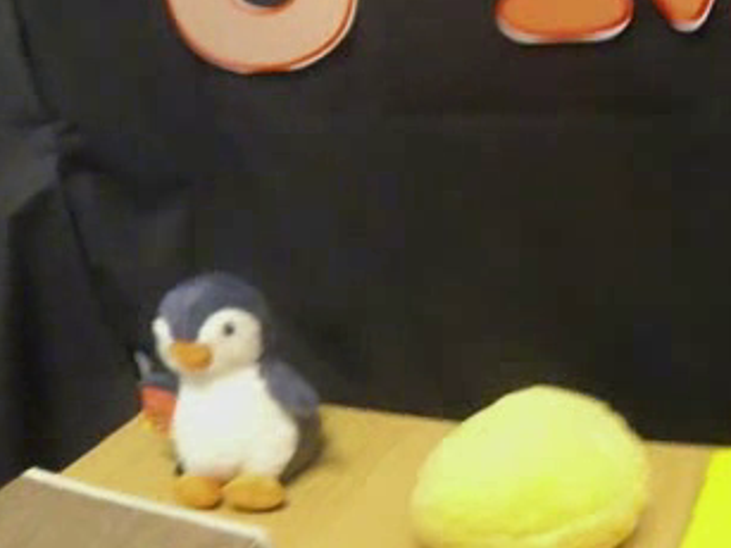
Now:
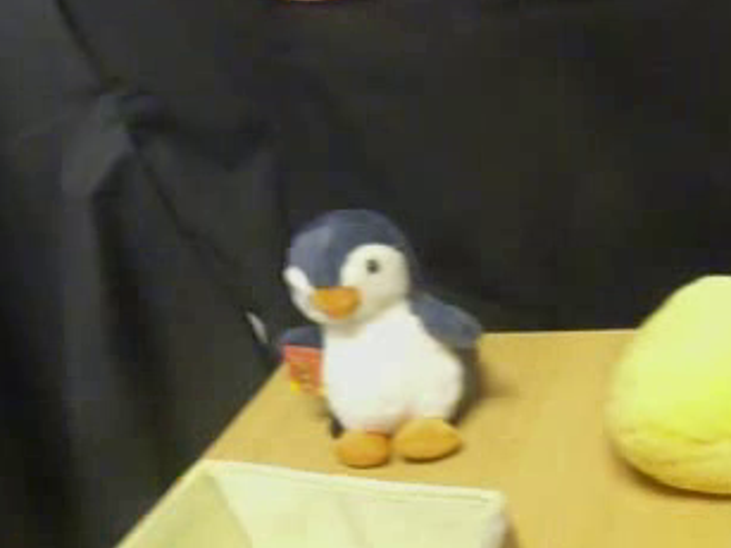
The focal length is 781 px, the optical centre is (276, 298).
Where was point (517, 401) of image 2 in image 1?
[346, 471]
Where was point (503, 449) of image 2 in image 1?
[323, 511]
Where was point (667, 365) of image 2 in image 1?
[477, 459]
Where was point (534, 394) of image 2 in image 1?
[362, 467]
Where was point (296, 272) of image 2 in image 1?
[162, 323]
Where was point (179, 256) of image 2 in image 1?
[79, 285]
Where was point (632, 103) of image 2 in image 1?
[507, 211]
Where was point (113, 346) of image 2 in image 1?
[0, 359]
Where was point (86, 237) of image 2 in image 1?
out of view
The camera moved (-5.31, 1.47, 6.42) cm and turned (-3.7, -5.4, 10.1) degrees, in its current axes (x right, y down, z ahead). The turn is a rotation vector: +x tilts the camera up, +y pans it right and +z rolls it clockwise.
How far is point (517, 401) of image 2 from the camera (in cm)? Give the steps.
Same point in image 1: (346, 471)
Lens distortion: too large to triangulate
Depth ≈ 63.9 cm
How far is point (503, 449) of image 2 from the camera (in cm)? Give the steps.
Same point in image 1: (323, 511)
Lens distortion: too large to triangulate
Depth ≈ 59.6 cm
